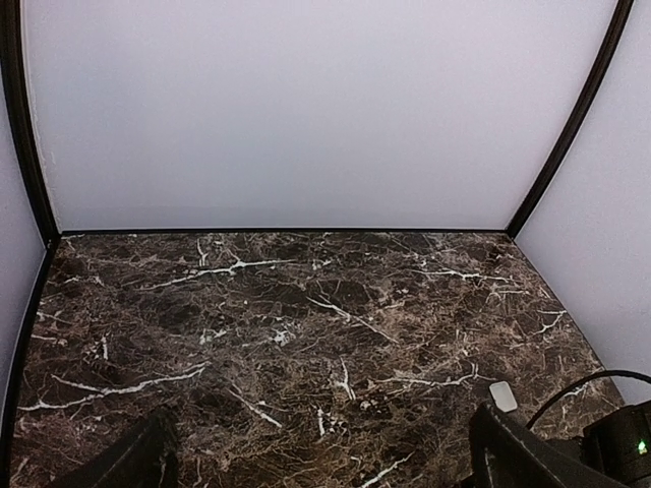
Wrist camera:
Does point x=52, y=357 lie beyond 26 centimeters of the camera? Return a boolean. True
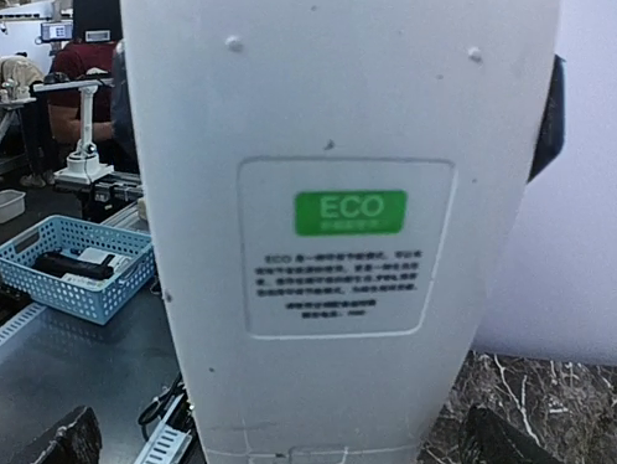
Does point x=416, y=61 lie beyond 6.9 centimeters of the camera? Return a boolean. False
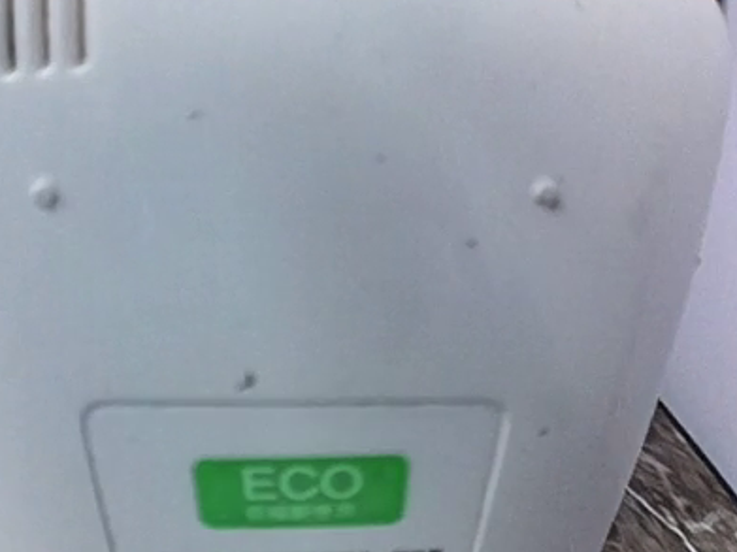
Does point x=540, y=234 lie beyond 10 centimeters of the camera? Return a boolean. False
